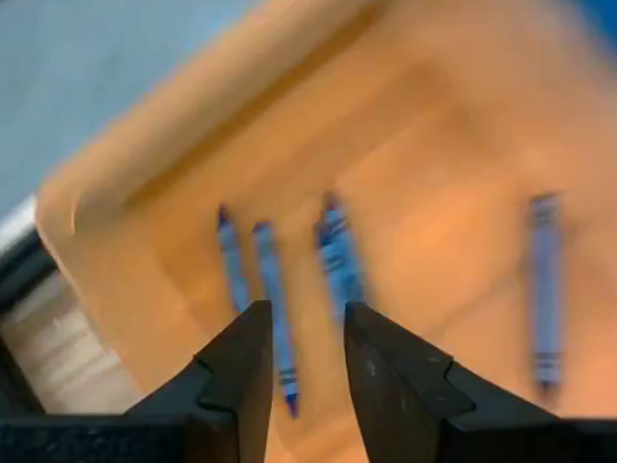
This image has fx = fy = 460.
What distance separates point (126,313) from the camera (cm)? I'd say 17.4 cm.
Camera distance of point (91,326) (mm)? 215 mm, roughly.
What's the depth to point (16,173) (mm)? Around 1139 mm.
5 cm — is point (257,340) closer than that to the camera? no
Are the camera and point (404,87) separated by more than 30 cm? no
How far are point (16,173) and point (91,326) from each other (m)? ~1.159 m
